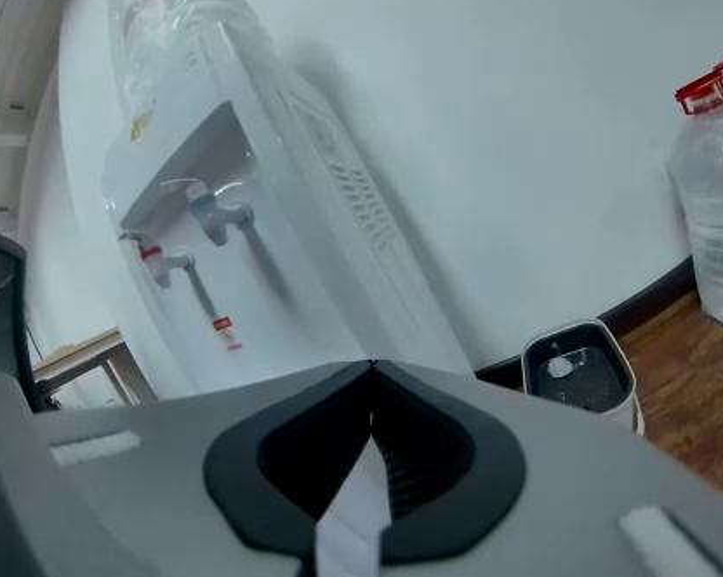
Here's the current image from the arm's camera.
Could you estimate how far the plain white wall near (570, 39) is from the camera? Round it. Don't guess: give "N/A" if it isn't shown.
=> ~0.30 meters.
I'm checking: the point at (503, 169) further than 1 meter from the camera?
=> No.
